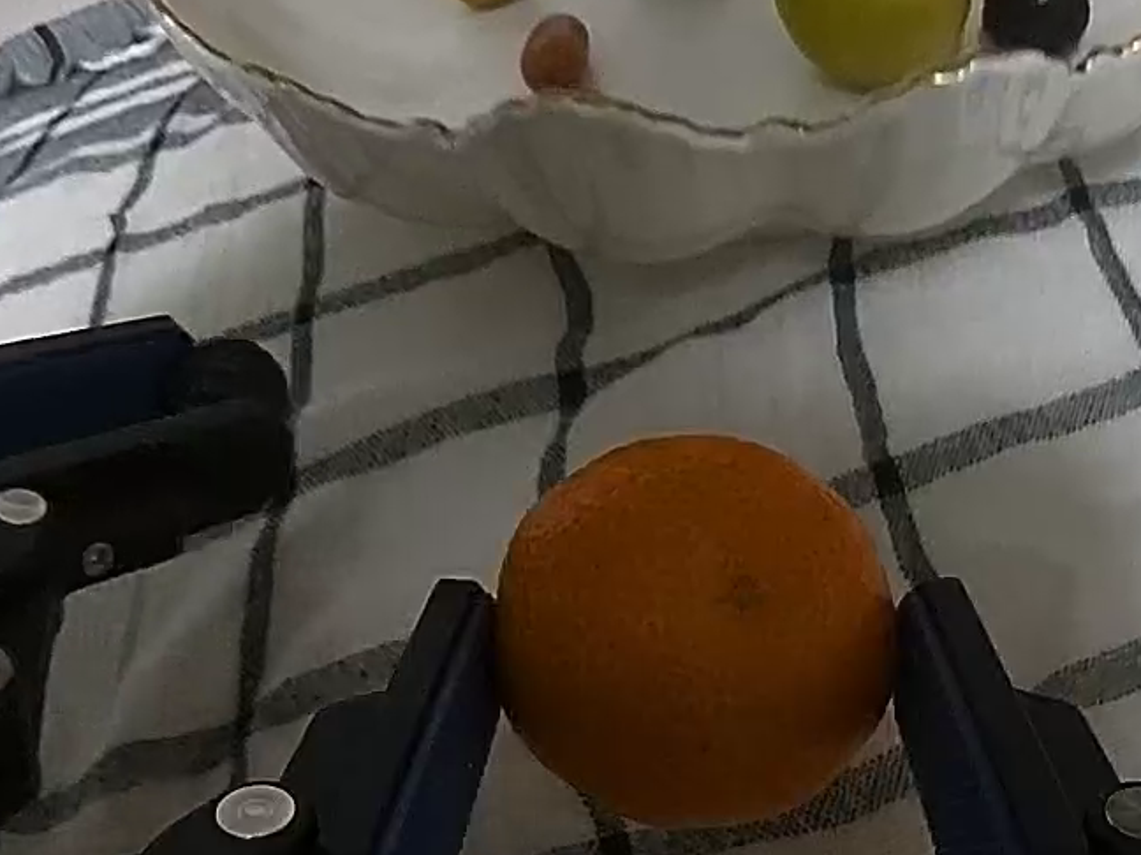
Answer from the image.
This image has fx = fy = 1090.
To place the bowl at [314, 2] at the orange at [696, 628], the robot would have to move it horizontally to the right in the image.
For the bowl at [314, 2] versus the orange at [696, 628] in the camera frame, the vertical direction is up.
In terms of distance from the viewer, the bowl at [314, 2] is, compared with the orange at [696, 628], farther.
